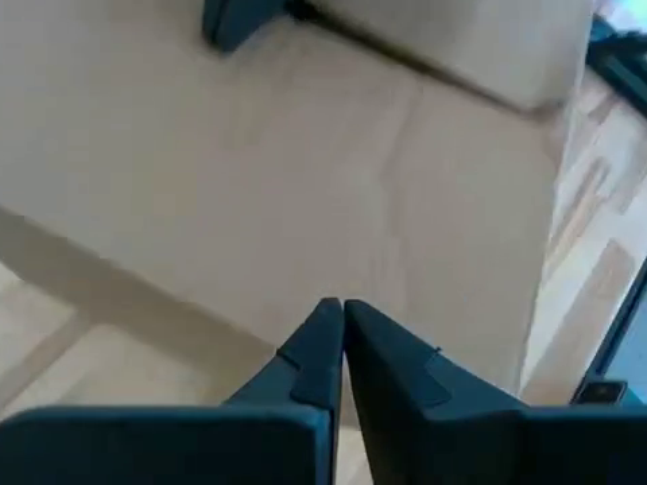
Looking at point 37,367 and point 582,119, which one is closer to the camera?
point 37,367

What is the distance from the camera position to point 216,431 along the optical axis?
3.4 centimetres

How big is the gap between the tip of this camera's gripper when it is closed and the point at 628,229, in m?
0.585

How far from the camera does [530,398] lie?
446 millimetres

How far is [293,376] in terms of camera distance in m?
0.066

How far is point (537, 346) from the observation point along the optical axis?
0.468 m

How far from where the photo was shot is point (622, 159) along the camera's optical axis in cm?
59.2

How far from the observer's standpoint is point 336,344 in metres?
0.079

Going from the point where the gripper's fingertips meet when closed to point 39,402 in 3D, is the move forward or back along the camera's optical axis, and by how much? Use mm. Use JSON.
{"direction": "forward", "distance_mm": 218}

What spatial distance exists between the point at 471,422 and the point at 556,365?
1.621 feet

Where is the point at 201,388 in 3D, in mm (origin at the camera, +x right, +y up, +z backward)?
(-103, -123, -362)

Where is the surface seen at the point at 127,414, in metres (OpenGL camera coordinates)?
(-0.016, -0.014, -0.034)

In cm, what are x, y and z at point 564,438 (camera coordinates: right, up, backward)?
(1.9, -1.6, -3.5)

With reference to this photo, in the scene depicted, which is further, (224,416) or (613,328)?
(613,328)

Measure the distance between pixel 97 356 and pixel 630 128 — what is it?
713 mm

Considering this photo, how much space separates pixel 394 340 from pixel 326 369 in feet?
0.058

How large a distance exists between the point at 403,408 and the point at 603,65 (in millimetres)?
736

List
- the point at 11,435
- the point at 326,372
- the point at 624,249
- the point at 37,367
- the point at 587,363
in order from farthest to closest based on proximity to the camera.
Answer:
1. the point at 624,249
2. the point at 587,363
3. the point at 37,367
4. the point at 326,372
5. the point at 11,435

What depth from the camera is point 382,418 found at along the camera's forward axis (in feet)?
0.245

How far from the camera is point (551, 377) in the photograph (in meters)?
0.461

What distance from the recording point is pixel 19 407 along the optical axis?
12.71 inches

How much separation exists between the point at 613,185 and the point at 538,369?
281mm

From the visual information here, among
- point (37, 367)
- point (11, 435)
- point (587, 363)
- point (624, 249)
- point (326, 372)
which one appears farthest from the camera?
point (624, 249)

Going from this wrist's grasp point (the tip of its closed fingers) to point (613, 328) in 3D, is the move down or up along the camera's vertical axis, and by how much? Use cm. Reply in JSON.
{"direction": "down", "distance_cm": 7.8}

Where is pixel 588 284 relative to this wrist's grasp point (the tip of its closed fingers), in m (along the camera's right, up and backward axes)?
(0.300, -0.029, -0.402)

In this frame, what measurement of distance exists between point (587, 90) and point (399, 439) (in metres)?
0.698

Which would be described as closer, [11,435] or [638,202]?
[11,435]
